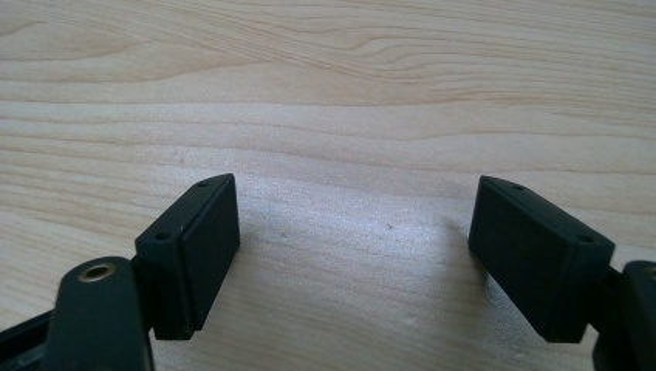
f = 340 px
What's the distance from my viewpoint to the point at [31, 98] in mm? No need to be exact. Don't use digits.
Answer:
one hundred thirty-one millimetres
How far does the point at [511, 323] lie from the point of view of this shot in mm? No need to be exact. Don't use digits.
Answer:
ninety-four millimetres
Any idea how far the point at [511, 323] is from the point at [444, 178] in mm? No need to be exact. Don't use digits.
Answer:
forty-eight millimetres
What's the distance to the point at [481, 305] from the camera position in mm? No need to be exact. Don't use digits.
Answer:
ninety-seven millimetres
